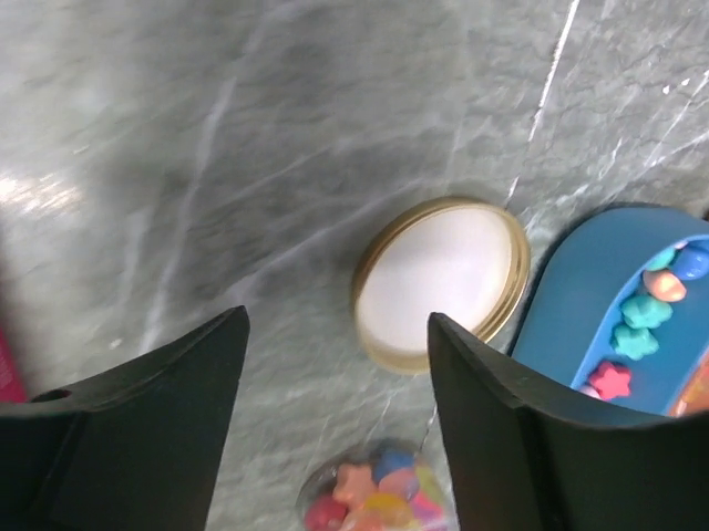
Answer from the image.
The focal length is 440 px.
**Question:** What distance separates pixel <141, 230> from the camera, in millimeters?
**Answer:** 139

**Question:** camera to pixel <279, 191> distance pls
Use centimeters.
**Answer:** 15.0

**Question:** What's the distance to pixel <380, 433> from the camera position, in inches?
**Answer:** 9.3

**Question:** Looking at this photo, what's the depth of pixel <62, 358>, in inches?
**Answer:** 5.9

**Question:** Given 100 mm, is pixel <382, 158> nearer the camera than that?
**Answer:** no

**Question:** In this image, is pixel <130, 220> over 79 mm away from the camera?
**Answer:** yes

